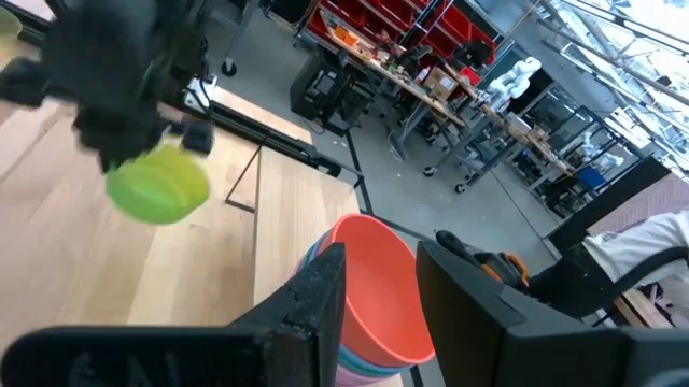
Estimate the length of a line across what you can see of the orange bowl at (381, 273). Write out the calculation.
Real size ≈ 13.5 cm
Edge pixels: (357, 214), (394, 366)
Size in pixels = sqrt((394 - 357)^2 + (366 - 214)^2) = 156 px
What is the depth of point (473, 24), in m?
4.62
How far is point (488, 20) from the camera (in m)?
4.76
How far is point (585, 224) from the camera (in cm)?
442.6
